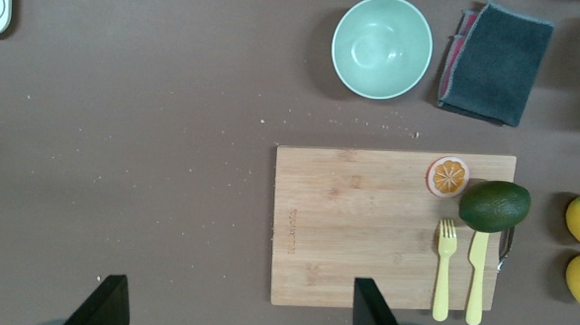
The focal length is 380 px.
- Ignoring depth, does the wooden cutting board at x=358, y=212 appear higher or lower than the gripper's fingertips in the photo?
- The wooden cutting board at x=358, y=212 is higher in the photo.
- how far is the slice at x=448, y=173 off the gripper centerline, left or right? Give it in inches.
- Looks like 10.2in to the right.
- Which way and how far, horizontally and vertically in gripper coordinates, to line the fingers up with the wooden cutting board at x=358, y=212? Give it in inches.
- Move 5.4in to the right and 2.9in down.
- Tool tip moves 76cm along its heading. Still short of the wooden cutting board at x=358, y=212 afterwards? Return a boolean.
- false
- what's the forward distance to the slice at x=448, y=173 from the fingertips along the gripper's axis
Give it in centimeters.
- 35.5cm more.
